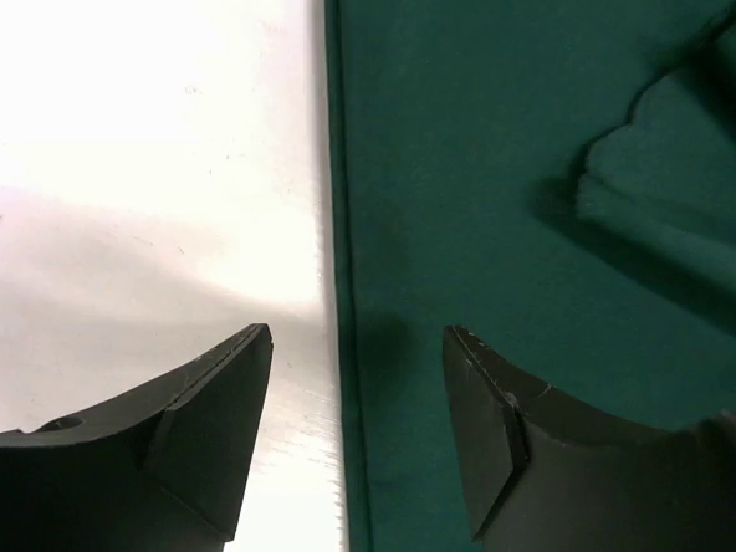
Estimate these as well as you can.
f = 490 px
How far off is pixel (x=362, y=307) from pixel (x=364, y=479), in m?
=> I get 0.065 m.
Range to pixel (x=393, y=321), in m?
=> 0.179 m.
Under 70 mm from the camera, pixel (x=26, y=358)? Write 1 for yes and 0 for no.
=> 0
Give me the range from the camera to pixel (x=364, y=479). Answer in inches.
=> Looks like 7.2 in.
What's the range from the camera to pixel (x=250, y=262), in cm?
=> Maybe 17.5 cm.
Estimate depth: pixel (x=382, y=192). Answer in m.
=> 0.176 m, roughly.
